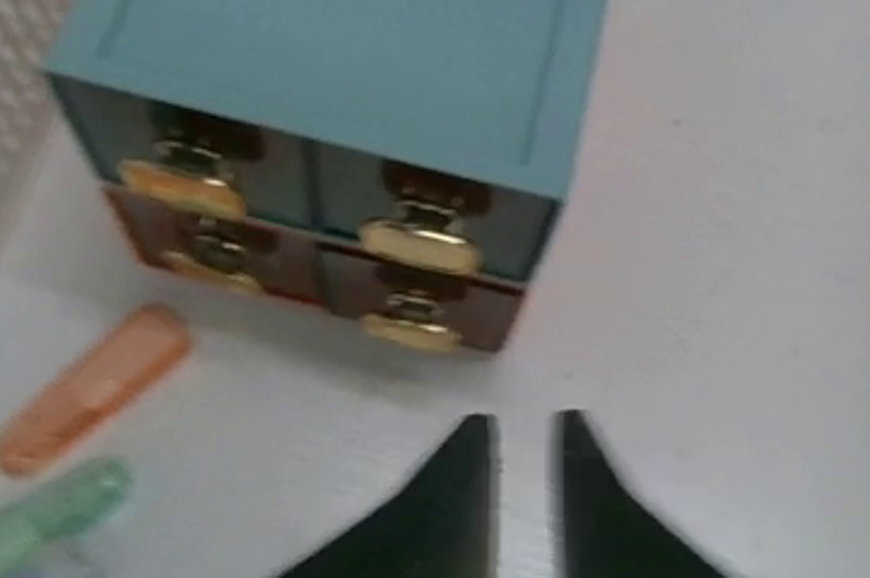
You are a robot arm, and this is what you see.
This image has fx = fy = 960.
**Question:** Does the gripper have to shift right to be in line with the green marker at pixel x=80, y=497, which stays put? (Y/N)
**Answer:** N

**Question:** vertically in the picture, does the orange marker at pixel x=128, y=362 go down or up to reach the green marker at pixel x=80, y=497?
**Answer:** down

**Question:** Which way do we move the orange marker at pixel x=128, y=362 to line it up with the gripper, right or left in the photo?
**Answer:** right

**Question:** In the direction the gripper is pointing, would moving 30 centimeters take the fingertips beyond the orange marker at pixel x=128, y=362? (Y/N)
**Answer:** Y

